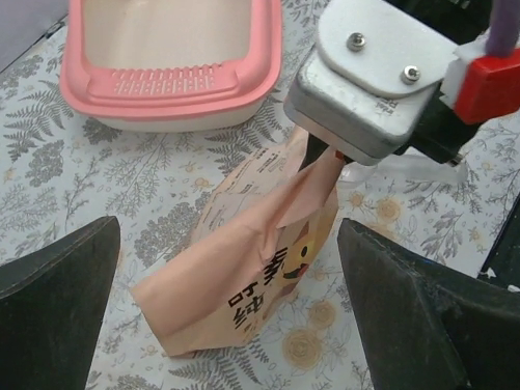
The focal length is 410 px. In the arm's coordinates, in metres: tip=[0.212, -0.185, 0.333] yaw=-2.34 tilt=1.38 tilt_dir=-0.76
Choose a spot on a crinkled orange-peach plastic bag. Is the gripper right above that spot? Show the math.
Crinkled orange-peach plastic bag: at (263, 228)
Where the gripper would land: (235, 260)
Offset right in the image ≈ 0.013 m
Offset up in the image ≈ 0.013 m
Image right, in the arm's axes = (cos(yaw), sin(yaw)) = (cos(-2.34), sin(-2.34)) = (-0.696, -0.718)
Image up, in the arm's axes = (-sin(yaw), cos(yaw)) = (0.718, -0.696)
Move = offset right × image right + offset up × image up = 0.013 × (-0.696, -0.718) + 0.013 × (0.718, -0.696) = (0.000, -0.018) m
New position = tip + move = (0.212, -0.185) + (0.000, -0.018) = (0.212, -0.203) m
Distance to move = √(0.000² + (-0.018)²) = 0.018 m
Lined up (within 0.02 m)? 0.018 < 0.02, so yes
